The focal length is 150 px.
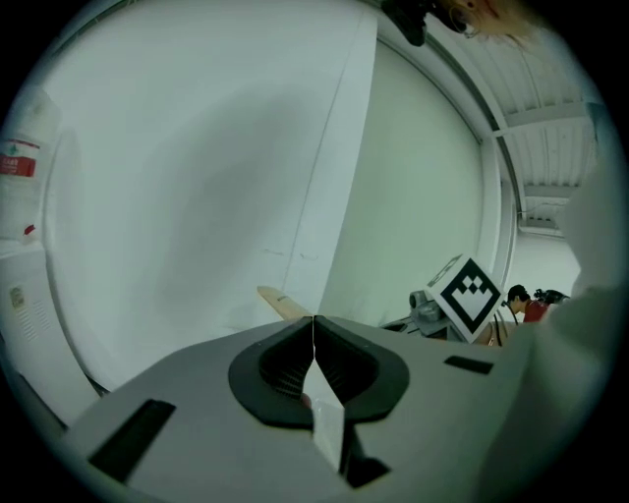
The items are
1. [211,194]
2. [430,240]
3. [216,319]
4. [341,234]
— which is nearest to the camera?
[211,194]

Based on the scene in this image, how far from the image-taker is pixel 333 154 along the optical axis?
29.5cm

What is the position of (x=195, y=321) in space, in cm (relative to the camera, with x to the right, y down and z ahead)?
(-26.5, 16.2, 25.6)

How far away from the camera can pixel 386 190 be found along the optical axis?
53.1cm

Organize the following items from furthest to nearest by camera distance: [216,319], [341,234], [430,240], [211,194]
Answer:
1. [430,240]
2. [341,234]
3. [216,319]
4. [211,194]

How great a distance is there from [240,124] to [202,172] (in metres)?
0.126

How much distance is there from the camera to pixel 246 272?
0.914 feet

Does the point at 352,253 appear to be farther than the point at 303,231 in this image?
Yes

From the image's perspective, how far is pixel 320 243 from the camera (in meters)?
0.313

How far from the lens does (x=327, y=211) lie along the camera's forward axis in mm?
308

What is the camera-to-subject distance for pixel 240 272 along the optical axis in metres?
0.275

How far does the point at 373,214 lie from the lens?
52.5cm

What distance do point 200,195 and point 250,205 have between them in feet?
0.340

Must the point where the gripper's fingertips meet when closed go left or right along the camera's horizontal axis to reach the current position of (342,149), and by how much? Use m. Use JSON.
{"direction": "right", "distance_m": 0.056}

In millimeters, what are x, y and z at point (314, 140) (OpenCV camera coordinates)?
(-1, -235, 280)

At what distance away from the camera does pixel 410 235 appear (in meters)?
0.600

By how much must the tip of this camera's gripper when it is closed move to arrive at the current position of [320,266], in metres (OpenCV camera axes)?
(0.006, -0.015, 0.210)

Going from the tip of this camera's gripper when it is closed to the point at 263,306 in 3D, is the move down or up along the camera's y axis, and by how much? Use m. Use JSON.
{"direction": "down", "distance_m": 0.069}

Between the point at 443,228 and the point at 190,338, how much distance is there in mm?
1172

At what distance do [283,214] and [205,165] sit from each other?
0.614ft

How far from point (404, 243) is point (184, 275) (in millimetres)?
752

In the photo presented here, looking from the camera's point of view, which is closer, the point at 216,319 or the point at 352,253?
the point at 216,319

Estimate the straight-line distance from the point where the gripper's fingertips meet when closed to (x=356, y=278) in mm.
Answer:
453

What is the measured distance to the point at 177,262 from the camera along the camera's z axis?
0.235m

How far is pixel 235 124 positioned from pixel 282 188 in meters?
0.176

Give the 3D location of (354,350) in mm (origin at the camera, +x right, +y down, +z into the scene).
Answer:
(20, 50, 63)

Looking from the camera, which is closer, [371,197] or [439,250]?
[371,197]
